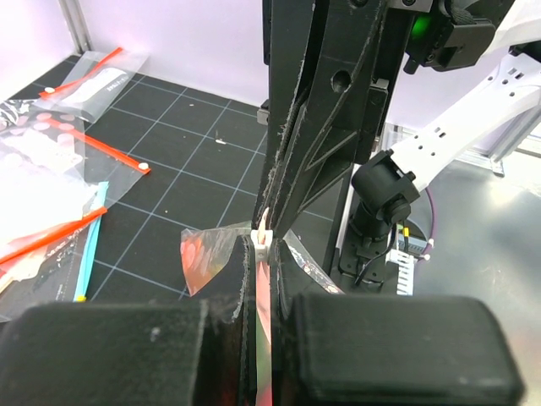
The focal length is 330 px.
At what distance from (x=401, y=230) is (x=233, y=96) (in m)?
0.47

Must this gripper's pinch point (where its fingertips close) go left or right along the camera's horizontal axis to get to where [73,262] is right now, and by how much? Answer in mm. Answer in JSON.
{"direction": "left", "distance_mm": 278}

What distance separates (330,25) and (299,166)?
0.198 ft

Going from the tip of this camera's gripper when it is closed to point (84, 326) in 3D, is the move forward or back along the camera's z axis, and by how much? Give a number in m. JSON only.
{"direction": "back", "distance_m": 0.117}

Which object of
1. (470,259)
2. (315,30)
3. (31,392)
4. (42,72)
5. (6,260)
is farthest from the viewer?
(42,72)

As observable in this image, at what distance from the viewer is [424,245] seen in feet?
1.81

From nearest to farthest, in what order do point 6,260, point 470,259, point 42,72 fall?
point 6,260
point 470,259
point 42,72

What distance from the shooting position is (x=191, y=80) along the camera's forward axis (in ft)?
2.51

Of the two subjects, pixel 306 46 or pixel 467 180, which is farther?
pixel 467 180

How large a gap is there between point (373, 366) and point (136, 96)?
31.23 inches

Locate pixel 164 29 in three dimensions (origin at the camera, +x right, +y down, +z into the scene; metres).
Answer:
(-0.242, -0.397, 0.745)

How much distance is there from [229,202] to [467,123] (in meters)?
0.37

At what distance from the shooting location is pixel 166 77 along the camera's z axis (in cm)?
77.6

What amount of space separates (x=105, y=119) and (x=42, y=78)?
0.21m

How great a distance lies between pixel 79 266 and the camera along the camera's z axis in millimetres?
466

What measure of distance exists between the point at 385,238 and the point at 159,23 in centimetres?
66.5

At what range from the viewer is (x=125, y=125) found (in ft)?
2.16

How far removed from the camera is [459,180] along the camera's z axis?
0.66m

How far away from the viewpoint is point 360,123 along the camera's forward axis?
17.9 cm

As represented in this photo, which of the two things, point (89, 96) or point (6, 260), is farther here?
point (89, 96)

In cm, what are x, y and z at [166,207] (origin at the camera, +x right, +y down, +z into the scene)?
(-17.4, 0.5, 54.9)

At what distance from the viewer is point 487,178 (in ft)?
2.22

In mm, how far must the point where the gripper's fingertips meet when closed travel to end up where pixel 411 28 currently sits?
122

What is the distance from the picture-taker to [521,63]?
15.10 inches

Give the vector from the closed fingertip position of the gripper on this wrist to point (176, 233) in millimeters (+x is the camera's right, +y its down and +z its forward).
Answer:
(-146, 26, 372)

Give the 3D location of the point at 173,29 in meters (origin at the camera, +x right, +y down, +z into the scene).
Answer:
(-0.219, -0.393, 0.738)

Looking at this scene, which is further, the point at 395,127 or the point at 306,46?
the point at 395,127
